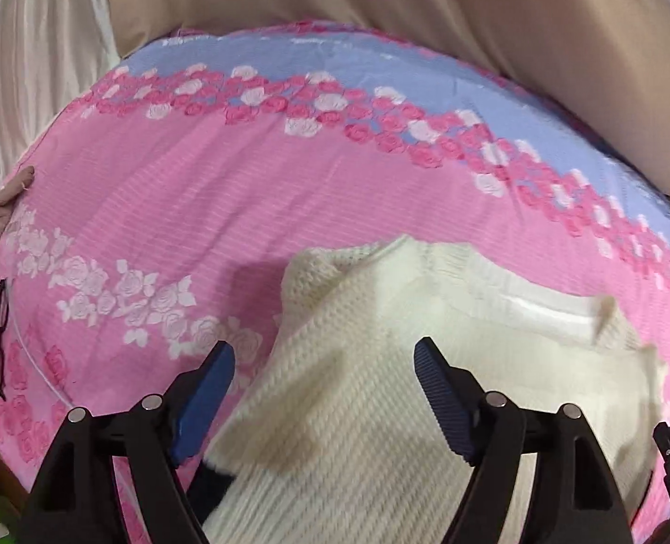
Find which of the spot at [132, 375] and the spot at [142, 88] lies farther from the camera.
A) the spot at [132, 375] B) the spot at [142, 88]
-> B) the spot at [142, 88]
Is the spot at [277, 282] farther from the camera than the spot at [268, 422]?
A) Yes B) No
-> A) Yes
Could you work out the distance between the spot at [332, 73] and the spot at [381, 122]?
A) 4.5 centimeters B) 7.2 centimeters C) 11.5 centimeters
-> C) 11.5 centimeters
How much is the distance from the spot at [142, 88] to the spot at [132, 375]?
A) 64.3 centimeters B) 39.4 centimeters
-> B) 39.4 centimeters
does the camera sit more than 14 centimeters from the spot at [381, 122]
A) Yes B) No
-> A) Yes
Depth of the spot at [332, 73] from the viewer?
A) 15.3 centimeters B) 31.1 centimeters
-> B) 31.1 centimeters
